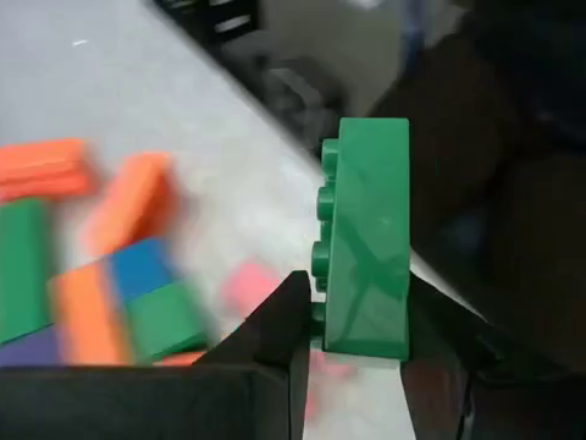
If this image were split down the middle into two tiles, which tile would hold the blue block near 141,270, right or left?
left
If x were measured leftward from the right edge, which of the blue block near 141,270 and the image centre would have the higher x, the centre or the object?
the object
